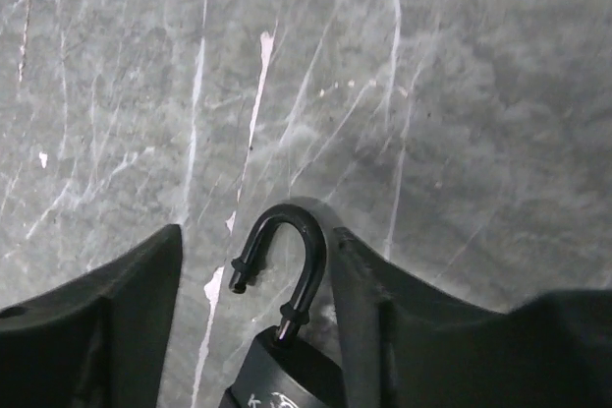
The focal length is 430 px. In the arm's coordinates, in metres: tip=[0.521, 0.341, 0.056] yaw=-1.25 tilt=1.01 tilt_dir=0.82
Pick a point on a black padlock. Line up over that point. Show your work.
Black padlock: pixel (288, 387)
Spot straight below the gripper: (302, 226)
Gap right in the picture ≈ 0.004 m
Gap up in the picture ≈ -0.059 m
Picture right, in the arm's axes = (cos(yaw), sin(yaw)) = (cos(-1.25), sin(-1.25)) = (0.315, -0.949)
Picture up, in the arm's axes = (-sin(yaw), cos(yaw)) = (0.949, 0.315)
Move = gap right × picture right + gap up × picture up = 0.004 × (0.315, -0.949) + (-0.059) × (0.949, 0.315) = (-0.055, -0.022) m
New position = tip + move = (0.521, 0.341) + (-0.055, -0.022) = (0.466, 0.319) m
Length of the move = √((-0.055)² + (-0.022)²) = 0.059 m
Lined up to begin with (within 0.02 m)? 0.059 ≥ 0.02, so no
